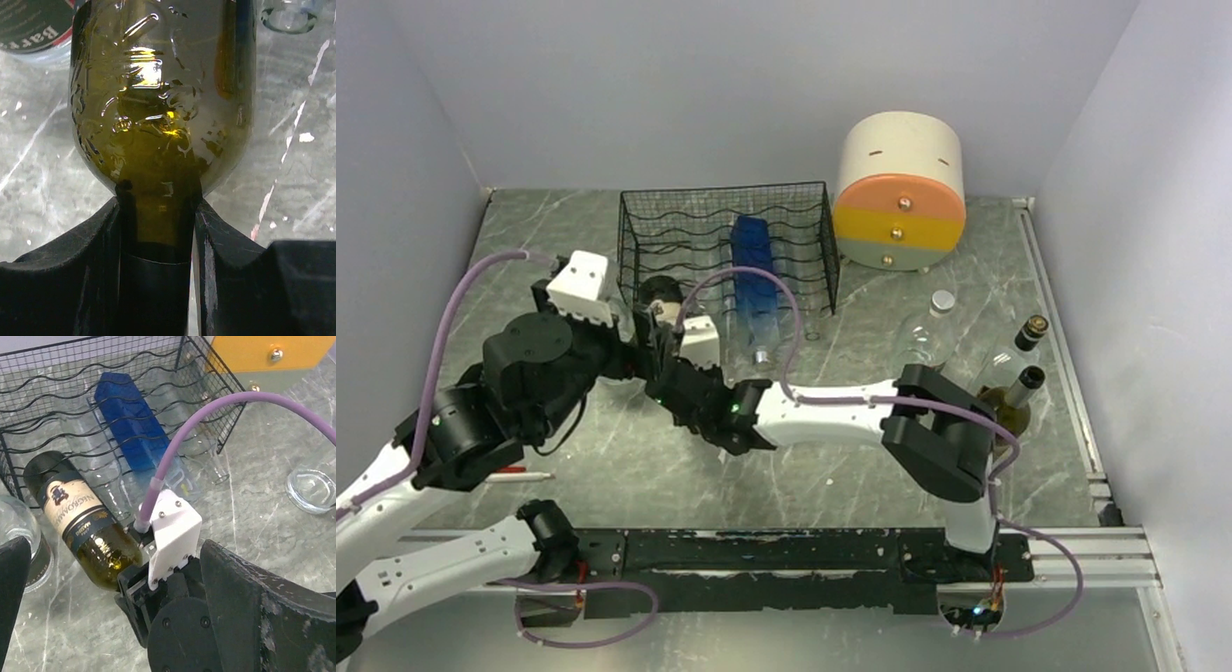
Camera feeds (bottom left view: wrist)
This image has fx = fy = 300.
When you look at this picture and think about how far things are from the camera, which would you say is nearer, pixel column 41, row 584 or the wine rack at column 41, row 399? Pixel column 41, row 584.
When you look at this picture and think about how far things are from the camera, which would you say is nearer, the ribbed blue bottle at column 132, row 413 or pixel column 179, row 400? The ribbed blue bottle at column 132, row 413.
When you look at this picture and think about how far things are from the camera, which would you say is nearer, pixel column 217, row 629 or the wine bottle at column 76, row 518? Pixel column 217, row 629.
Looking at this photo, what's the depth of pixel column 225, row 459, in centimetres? Approximately 59.2 centimetres.
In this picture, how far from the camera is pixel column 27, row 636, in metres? Approximately 0.389 metres.
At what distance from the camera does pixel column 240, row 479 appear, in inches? Approximately 22.7 inches.
